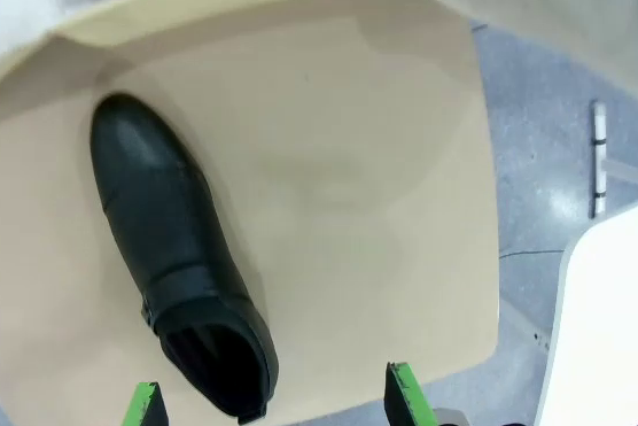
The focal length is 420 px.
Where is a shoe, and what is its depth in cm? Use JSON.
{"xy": [180, 263], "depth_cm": 27.3}
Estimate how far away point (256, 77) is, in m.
0.31
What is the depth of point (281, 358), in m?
0.41
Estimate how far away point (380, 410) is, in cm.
164.4
